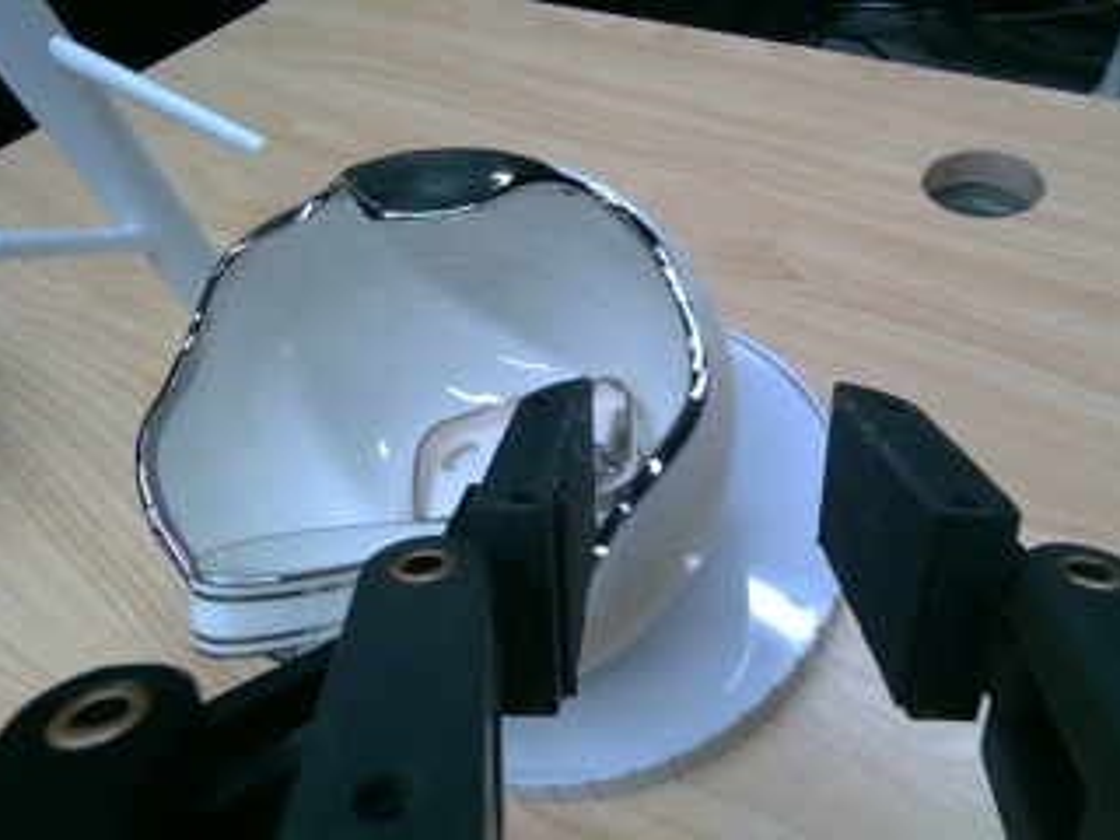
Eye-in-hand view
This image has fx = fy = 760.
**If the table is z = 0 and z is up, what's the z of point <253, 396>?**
Around 6.8 centimetres.

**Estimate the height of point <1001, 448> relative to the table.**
Around 0.0 centimetres.

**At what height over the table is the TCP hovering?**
Around 11.6 centimetres.

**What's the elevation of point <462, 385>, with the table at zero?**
Around 4.4 centimetres.

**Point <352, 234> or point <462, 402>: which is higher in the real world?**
Point <352, 234>.

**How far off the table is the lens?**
Around 20.8 centimetres.

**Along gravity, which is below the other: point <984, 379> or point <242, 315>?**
Point <984, 379>.

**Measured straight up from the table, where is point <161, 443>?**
Around 8.7 centimetres.

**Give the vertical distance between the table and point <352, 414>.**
Around 4.7 centimetres.

